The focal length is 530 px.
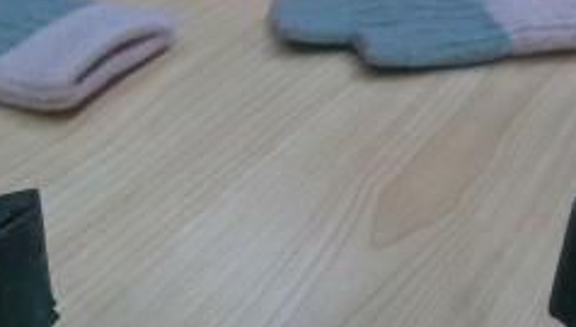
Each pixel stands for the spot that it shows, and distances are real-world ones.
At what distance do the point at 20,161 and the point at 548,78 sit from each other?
0.22 metres

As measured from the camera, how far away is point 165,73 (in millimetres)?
244

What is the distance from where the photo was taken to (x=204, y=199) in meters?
0.18

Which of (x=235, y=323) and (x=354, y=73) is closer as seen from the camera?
(x=235, y=323)

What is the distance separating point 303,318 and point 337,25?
15.5 centimetres

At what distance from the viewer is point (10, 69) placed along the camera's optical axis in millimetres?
225

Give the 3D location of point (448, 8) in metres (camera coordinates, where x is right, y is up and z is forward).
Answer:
(0.076, 0.074, 0.262)

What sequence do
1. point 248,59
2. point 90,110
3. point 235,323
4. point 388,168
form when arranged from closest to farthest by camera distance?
point 235,323, point 388,168, point 90,110, point 248,59

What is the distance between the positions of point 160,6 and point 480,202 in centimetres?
21.1

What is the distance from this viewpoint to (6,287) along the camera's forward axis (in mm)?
75

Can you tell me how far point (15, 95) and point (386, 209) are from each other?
0.16 meters

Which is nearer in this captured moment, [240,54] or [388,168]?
[388,168]

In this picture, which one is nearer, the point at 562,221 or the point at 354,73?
the point at 562,221

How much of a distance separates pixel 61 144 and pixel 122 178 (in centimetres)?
3.6

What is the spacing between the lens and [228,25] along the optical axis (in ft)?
0.92

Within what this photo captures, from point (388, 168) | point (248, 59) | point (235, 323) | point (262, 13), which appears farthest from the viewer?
point (262, 13)

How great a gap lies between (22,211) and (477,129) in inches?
6.83

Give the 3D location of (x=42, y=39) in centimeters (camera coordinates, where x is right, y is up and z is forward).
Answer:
(-11.3, 5.6, 23.6)

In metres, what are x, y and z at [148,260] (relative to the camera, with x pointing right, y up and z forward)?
(-0.043, -0.030, 0.158)

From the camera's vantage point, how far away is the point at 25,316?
80mm

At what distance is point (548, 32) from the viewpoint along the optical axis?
243 mm

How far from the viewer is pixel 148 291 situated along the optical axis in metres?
0.15

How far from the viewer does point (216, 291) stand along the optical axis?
150 mm
